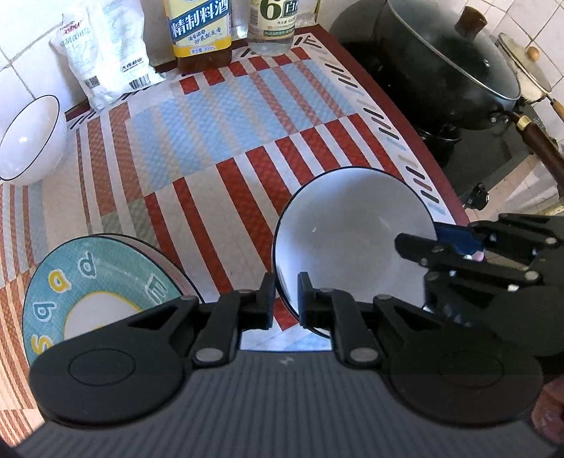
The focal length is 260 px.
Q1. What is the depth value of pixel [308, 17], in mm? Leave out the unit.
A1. 346

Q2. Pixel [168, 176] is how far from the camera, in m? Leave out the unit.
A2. 0.250

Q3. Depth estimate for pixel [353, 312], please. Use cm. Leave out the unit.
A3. 8.2

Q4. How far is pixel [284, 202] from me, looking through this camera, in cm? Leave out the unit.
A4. 25.5

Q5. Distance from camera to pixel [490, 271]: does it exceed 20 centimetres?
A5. no

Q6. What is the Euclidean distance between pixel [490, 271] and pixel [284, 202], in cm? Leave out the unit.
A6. 19.3

